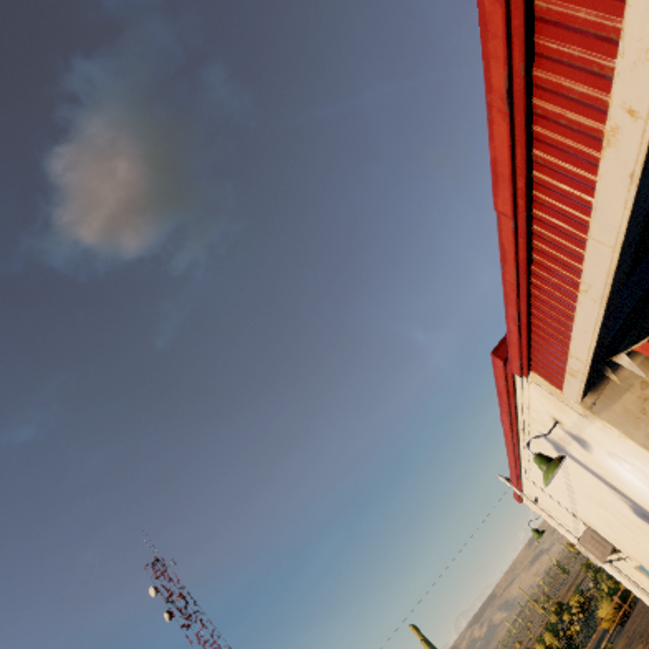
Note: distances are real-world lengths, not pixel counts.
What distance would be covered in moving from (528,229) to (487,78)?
122cm

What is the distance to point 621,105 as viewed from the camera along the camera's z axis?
1935mm

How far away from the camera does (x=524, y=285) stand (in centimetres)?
386

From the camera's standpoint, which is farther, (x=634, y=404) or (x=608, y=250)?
(x=634, y=404)

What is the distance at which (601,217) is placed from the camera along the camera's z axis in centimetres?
261

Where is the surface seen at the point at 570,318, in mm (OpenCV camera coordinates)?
(1954, -50, 3894)

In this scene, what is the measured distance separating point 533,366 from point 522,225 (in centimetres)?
265

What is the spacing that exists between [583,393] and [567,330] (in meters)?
1.21

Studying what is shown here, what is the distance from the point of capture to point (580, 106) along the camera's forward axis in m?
2.14

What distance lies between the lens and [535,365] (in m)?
5.33

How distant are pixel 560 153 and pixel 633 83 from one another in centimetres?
67

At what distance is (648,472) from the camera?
17.5 ft

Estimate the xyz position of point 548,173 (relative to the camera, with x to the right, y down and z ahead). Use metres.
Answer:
(1.27, -0.84, 2.68)

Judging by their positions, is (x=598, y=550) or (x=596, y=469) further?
(x=598, y=550)

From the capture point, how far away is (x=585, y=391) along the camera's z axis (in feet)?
16.4

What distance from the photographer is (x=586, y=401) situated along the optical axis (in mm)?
5272

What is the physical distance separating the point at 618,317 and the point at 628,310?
14 centimetres

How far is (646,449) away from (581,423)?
793mm

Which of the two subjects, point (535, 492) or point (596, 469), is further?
point (535, 492)

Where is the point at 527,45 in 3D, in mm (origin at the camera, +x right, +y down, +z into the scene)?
(886, -1197, 2024)

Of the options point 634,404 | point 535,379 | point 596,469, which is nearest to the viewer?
point 634,404

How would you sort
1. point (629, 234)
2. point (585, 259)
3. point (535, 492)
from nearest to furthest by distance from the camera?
point (629, 234) → point (585, 259) → point (535, 492)

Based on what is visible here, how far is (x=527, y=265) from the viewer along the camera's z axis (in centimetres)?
359
